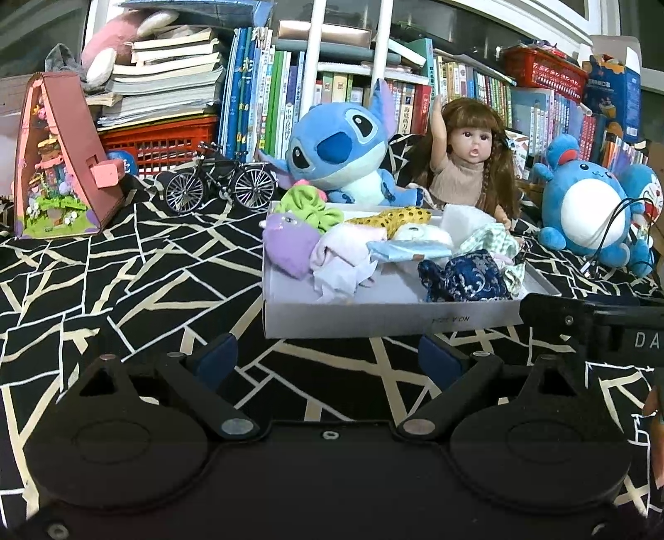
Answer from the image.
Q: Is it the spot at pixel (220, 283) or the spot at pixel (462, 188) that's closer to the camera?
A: the spot at pixel (220, 283)
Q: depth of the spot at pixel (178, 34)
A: ~14.3 inches
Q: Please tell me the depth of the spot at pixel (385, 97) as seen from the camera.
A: ~16.9 inches
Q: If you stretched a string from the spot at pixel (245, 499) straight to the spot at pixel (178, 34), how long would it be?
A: ~22.8 inches
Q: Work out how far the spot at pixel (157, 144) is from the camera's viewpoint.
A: ~16.6 inches
